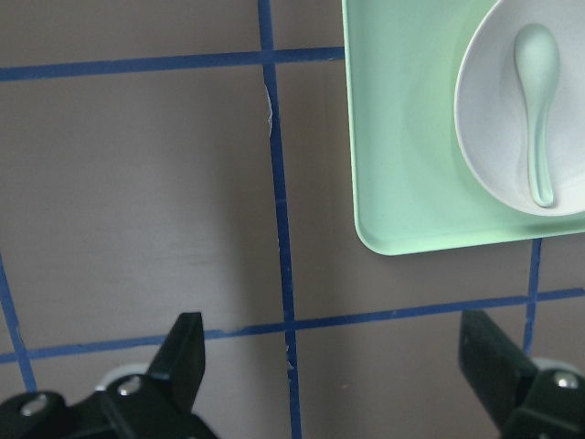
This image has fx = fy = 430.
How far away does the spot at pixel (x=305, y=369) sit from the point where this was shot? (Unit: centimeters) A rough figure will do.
That's 41 centimeters.

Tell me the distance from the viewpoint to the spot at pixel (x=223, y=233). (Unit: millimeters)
The depth is 369 millimeters.

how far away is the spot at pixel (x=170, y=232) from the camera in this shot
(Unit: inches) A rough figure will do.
It's roughly 14 inches from the lens.

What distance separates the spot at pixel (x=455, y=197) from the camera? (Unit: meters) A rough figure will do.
Estimated at 0.38 meters.

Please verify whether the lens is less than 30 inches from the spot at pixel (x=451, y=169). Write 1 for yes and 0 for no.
1

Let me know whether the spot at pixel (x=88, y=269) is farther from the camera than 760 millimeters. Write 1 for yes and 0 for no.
0

